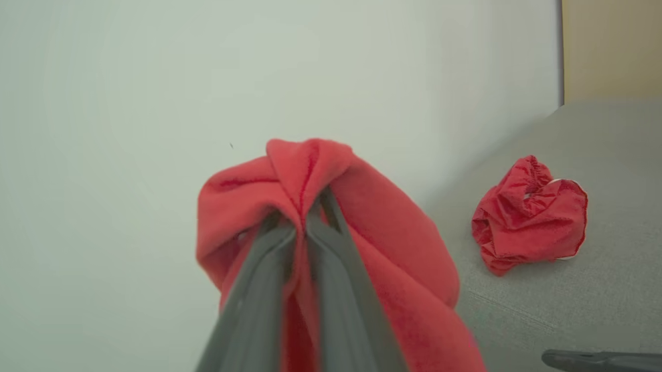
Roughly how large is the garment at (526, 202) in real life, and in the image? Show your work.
Actual size ≈ 14.5 cm
Edge pixels: (515, 162), (542, 260)
Size in the image = √((542 - 515)² + (260 - 162)²) = 102 px
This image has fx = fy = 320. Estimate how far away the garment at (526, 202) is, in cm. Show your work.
Depth = focal length · actual size / size in the image = 320 · 14.5 / 102 = 45.5 cm
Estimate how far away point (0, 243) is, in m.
0.40
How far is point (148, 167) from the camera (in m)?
0.49
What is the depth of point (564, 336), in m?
0.39
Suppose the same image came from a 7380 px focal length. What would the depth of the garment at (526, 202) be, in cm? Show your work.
Depth = focal length · actual size / size in the image = 7380 · 14.5 / 102 = 1049.1 cm
